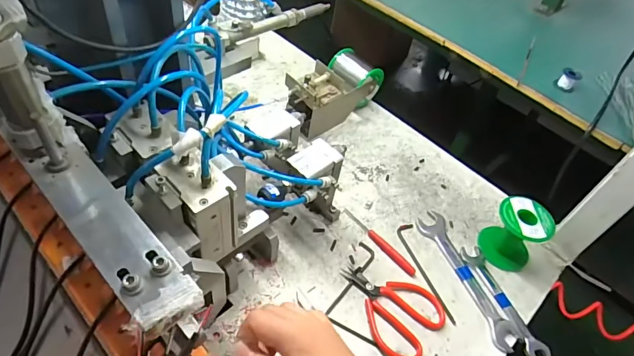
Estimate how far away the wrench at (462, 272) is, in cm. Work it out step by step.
Edges: (419, 218), (509, 353)
Physical size parallel to the image plane ~ 20.7 cm
Apparent size = sqrt((509 - 419)**2 + (353 - 218)**2) = 162 px
Focal length ~ 420 px
Distance = focal length * physical size / apparent size = 420 * 20.7 / 162 = 53.7 cm
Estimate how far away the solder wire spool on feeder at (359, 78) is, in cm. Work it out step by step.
Edges: (331, 58), (375, 94)
Physical size parallel to the image plane ~ 9.7 cm
Apparent size = sqrt((375 - 331)**2 + (94 - 58)**2) = 57 px
Distance = focal length * physical size / apparent size = 420 * 9.7 / 57 = 71.5 cm
